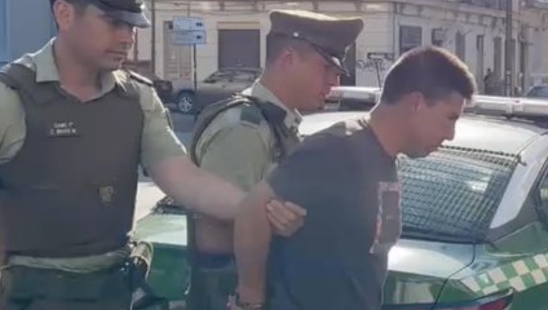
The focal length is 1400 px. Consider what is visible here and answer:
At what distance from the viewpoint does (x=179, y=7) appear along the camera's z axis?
46.0 meters

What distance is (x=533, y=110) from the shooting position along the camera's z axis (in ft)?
19.3

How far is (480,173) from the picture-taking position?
5262 mm

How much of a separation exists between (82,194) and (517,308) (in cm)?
158

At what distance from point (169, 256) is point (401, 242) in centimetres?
80

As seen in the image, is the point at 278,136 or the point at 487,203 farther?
the point at 487,203

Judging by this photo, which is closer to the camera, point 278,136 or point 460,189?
point 278,136

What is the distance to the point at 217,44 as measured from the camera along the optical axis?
45831 millimetres

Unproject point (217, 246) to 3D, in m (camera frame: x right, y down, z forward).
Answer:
(-0.16, 0.26, 4.07)

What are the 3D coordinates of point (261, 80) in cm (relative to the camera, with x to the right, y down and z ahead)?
(-4, -22, 418)

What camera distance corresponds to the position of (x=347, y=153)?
3.73 metres

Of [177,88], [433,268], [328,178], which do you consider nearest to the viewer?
[328,178]

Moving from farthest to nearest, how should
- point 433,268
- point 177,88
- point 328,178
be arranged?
point 177,88 > point 433,268 > point 328,178

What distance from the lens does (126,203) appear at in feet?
13.2

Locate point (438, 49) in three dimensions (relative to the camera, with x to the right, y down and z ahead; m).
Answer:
(0.45, -0.29, 3.85)

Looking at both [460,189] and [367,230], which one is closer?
[367,230]

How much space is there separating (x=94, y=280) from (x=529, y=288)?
161 centimetres

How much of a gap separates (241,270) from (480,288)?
1027 millimetres

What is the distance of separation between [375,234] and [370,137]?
268 millimetres

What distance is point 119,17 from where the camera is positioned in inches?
154

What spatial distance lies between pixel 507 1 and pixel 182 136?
65.6ft

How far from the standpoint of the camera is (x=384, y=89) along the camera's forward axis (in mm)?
3862

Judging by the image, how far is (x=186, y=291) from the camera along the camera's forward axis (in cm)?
444
